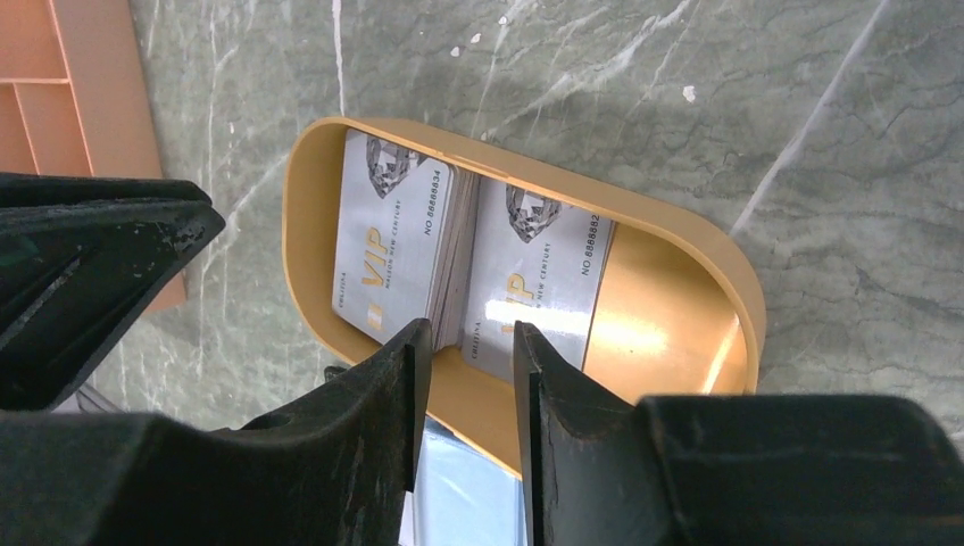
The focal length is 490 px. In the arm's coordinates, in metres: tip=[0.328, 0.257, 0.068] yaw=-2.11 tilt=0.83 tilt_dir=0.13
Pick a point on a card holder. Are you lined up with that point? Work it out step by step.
Card holder: at (678, 332)
Going straight down, the gripper lands at: (551, 292)
Gap right in the picture ≈ 0.047 m
Gap up in the picture ≈ -0.007 m
Picture right, in the arm's axes = (cos(yaw), sin(yaw)) = (cos(-2.11), sin(-2.11)) = (-0.513, -0.858)
Picture up, in the arm's axes = (-sin(yaw), cos(yaw)) = (0.858, -0.513)
Move = gap right × picture right + gap up × picture up = 0.047 × (-0.513, -0.858) + (-0.007) × (0.858, -0.513) = (-0.030, -0.037) m
New position = tip + move = (0.328, 0.257) + (-0.030, -0.037) = (0.298, 0.220) m
Length of the move = √((-0.030)² + (-0.037)²) = 0.048 m
Lined up (within 0.02 m)? 0.048 ≥ 0.02, so no
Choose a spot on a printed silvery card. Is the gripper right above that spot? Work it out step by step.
Printed silvery card: at (540, 238)
Going straight down, the gripper lands at: (551, 292)
Gap right in the picture ≈ -0.005 m
Gap up in the picture ≈ 0.020 m
Picture right, in the arm's axes = (cos(yaw), sin(yaw)) = (cos(-2.11), sin(-2.11)) = (-0.513, -0.858)
Picture up, in the arm's axes = (-sin(yaw), cos(yaw)) = (0.858, -0.513)
Move = gap right × picture right + gap up × picture up = -0.005 × (-0.513, -0.858) + 0.020 × (0.858, -0.513) = (0.020, -0.006) m
New position = tip + move = (0.328, 0.257) + (0.020, -0.006) = (0.348, 0.251) m
Length of the move = √(0.020² + (-0.006)²) = 0.021 m
Lined up (within 0.02 m)? 0.021 ≥ 0.02, so no
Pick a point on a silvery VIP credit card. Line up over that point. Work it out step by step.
Silvery VIP credit card: at (396, 182)
Going straight down, the gripper lands at: (551, 292)
Gap right in the picture ≈ -0.054 m
Gap up in the picture ≈ 0.041 m
Picture right, in the arm's axes = (cos(yaw), sin(yaw)) = (cos(-2.11), sin(-2.11)) = (-0.513, -0.858)
Picture up, in the arm's axes = (-sin(yaw), cos(yaw)) = (0.858, -0.513)
Move = gap right × picture right + gap up × picture up = -0.054 × (-0.513, -0.858) + 0.041 × (0.858, -0.513) = (0.063, 0.025) m
New position = tip + move = (0.328, 0.257) + (0.063, 0.025) = (0.391, 0.282) m
Length of the move = √(0.063² + 0.025²) = 0.068 m
Lined up before moving (within 0.02 m)? 0.068 ≥ 0.02, so no
